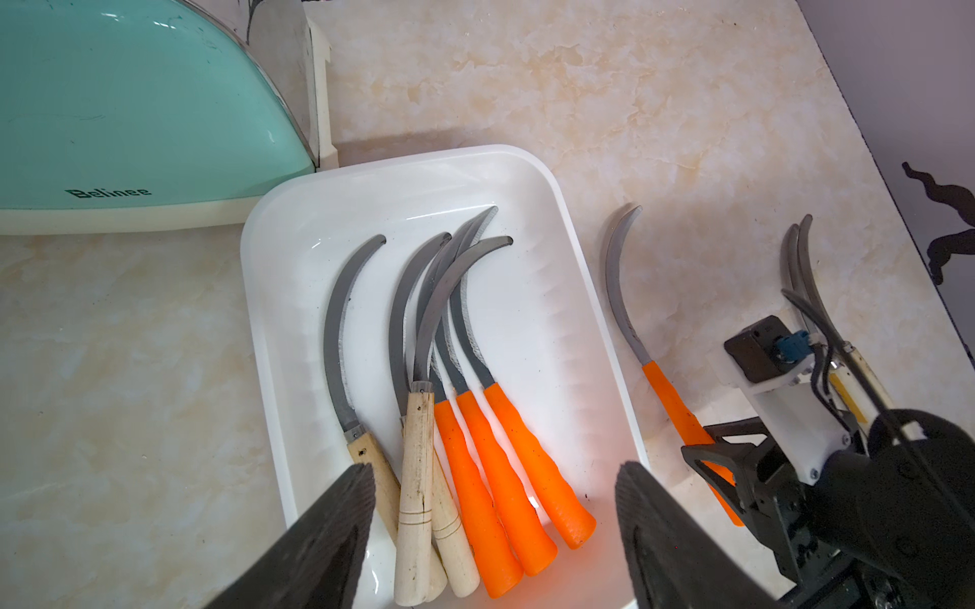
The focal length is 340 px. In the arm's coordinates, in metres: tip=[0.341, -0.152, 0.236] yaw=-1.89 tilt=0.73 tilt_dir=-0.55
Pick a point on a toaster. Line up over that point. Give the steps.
Toaster: pixel (132, 106)
Going straight down, the gripper lands at: (442, 413)
Gap right in the picture: about -0.171 m
Gap up in the picture: about 0.155 m
Picture right, in the arm's axes = (cos(yaw), sin(yaw)) = (cos(-1.89), sin(-1.89)) = (-0.314, -0.949)
Picture up, in the arm's axes = (-sin(yaw), cos(yaw)) = (0.949, -0.314)
Move = gap right * picture right + gap up * picture up = -0.171 * (-0.314, -0.949) + 0.155 * (0.949, -0.314) = (0.201, 0.114) m
New position = tip + move = (0.341, -0.152) + (0.201, 0.114) = (0.542, -0.038) m
Distance to move = sqrt(0.201^2 + 0.114^2) = 0.231 m
Lined up already (within 0.02 m)? 0.231 >= 0.02, so no
